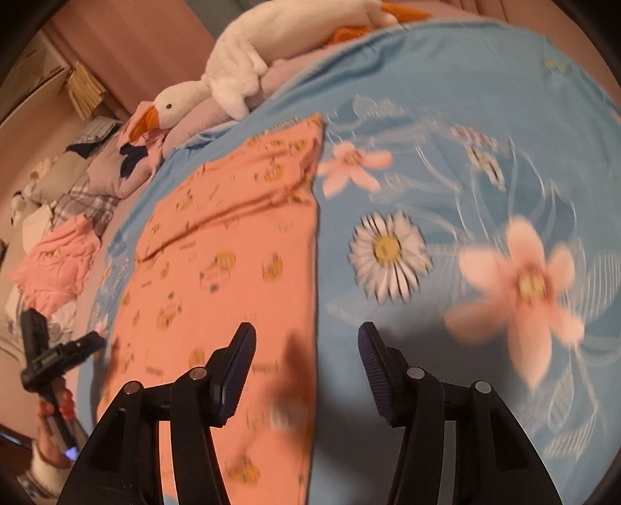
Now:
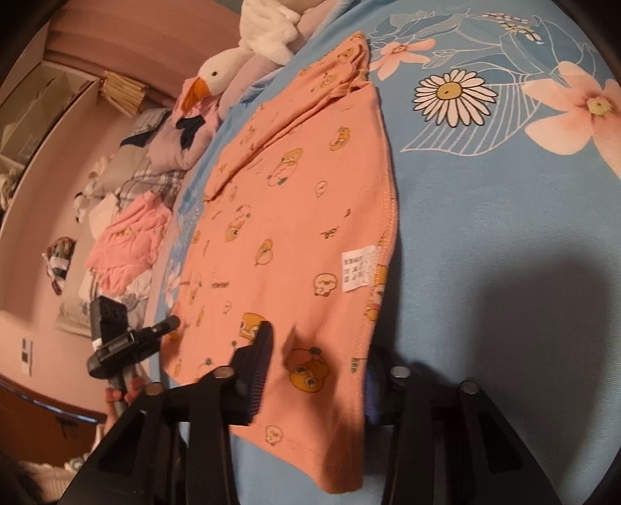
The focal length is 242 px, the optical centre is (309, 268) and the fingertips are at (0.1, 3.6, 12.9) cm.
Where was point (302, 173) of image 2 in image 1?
[232, 292]
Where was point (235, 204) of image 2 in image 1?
[166, 286]
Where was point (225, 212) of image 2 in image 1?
[156, 287]
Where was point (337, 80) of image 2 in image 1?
[282, 182]
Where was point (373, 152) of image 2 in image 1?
[300, 309]
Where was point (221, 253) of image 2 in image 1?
[152, 336]
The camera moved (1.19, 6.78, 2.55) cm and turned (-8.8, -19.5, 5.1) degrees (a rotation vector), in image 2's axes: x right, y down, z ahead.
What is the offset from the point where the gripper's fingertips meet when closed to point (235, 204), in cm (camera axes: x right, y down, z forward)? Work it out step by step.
Same point in image 1: (166, 286)
Lens distortion: too large to triangulate
Estimated depth ≈ 27.5 cm
Right of the camera ≈ -9.0 cm
Down from the camera ≈ -7.7 cm
From the fingertips = (right, down, depth) − fingertips = (-9.0, -7.7, 27.5) − (0.1, 3.6, 12.9) = (-9.1, -11.3, 14.6) cm
If I closed now, would that point be between the fingertips? no
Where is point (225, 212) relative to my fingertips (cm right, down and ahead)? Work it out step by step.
Same point in image 1: (156, 287)
Lens distortion: too large to triangulate
Estimated depth ≈ 29.5 cm
Right of the camera ≈ -11.0 cm
Down from the camera ≈ -7.3 cm
From the fingertips = (right, down, depth) − fingertips = (-11.0, -7.3, 29.5) − (0.1, 3.6, 12.9) = (-11.1, -10.9, 16.6) cm
If I closed now, would that point be between the fingertips? no
